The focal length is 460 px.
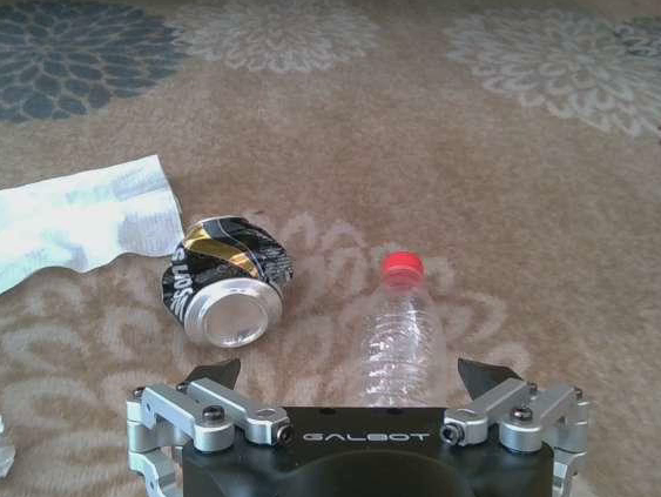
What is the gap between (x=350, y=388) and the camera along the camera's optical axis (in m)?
0.322

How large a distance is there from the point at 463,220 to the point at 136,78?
0.455m

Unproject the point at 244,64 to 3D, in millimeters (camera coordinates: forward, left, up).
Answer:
(652, 120, 259)

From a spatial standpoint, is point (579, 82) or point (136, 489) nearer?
point (136, 489)

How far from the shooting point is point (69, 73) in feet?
1.968

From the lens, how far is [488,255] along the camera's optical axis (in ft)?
1.390

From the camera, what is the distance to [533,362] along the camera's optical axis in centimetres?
34.8

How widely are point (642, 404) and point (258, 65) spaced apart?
0.591m

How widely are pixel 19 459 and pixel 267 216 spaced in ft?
0.863

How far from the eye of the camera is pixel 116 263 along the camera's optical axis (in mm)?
380

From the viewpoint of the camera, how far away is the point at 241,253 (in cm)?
35.0

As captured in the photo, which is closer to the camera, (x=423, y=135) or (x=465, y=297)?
(x=465, y=297)

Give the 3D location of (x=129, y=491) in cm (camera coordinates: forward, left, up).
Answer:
(26.4, 11.8, -14.3)

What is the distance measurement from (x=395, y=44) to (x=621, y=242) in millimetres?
464

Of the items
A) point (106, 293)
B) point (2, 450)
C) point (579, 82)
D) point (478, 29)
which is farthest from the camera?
point (478, 29)

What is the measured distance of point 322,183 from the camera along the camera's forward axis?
478 millimetres

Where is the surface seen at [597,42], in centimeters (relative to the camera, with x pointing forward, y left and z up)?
(80.7, -46.4, 35.8)

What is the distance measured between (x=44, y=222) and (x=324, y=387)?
0.279 meters

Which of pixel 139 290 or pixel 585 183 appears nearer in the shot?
pixel 139 290

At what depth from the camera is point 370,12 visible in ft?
2.705

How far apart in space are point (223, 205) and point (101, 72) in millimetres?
319

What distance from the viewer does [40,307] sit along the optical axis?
1.134 feet

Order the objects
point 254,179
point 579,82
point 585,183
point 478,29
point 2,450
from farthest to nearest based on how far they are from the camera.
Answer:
point 478,29
point 579,82
point 585,183
point 254,179
point 2,450
